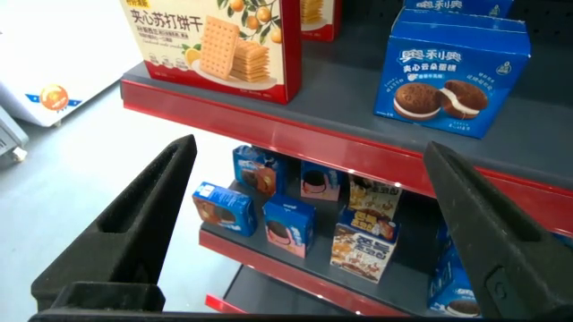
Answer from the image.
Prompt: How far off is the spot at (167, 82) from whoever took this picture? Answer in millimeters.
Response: around 395mm

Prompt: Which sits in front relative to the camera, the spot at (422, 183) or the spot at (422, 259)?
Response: the spot at (422, 183)

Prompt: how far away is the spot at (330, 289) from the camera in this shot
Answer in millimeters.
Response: around 613mm

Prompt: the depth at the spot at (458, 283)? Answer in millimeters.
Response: around 483mm

